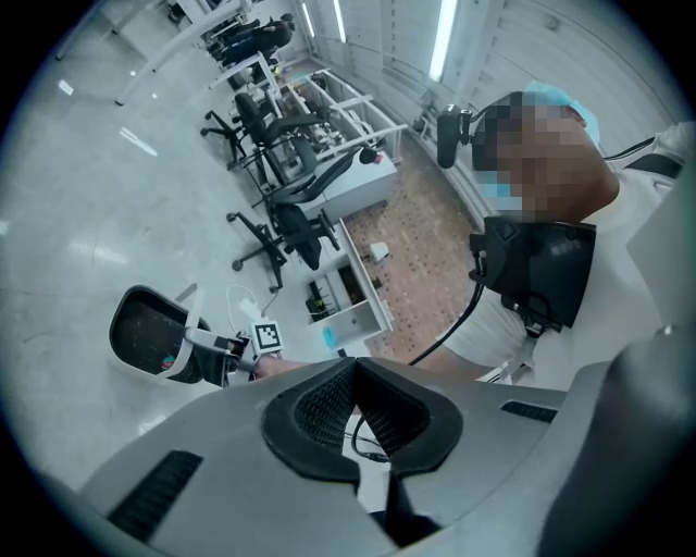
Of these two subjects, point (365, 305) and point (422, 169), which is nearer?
point (365, 305)

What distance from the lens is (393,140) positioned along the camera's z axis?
1798 mm

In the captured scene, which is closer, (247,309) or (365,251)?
(247,309)

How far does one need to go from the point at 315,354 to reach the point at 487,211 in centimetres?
254.3

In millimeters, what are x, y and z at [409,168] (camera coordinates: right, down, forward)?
(899, -1719, 2181)

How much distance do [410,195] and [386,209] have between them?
0.427 m

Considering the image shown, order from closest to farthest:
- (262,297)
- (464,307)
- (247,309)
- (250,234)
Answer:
1. (247,309)
2. (262,297)
3. (250,234)
4. (464,307)

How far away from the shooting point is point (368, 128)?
1757 millimetres

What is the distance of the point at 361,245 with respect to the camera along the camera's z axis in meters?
2.133

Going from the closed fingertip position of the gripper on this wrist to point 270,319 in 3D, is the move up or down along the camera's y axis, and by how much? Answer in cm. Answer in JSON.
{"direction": "down", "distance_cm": 21.7}

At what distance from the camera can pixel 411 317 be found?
6.378 ft

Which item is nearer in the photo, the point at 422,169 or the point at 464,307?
the point at 464,307

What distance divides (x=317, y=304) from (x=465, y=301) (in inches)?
74.29

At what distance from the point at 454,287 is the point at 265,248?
83.38 inches

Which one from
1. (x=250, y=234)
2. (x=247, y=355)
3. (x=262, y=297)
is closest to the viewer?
(x=247, y=355)

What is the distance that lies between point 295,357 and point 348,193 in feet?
5.357

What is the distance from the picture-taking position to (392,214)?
2129mm

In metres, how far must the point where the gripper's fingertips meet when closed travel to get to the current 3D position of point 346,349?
1.990

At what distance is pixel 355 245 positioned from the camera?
2.145m

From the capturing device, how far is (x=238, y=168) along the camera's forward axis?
132.9 centimetres

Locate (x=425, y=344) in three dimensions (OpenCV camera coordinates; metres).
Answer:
(0.930, 0.814, 1.873)

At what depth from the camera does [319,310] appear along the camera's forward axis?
73.81 inches

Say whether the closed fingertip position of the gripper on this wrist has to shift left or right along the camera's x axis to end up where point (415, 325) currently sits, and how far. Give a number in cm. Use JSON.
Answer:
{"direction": "right", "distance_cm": 79.5}

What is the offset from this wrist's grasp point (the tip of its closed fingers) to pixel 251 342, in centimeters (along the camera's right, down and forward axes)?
(-18.0, 5.6, 14.0)

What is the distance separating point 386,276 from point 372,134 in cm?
177.8

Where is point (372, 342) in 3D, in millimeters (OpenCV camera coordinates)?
(266, 788, 1969)

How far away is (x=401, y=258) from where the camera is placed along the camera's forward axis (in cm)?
204.6
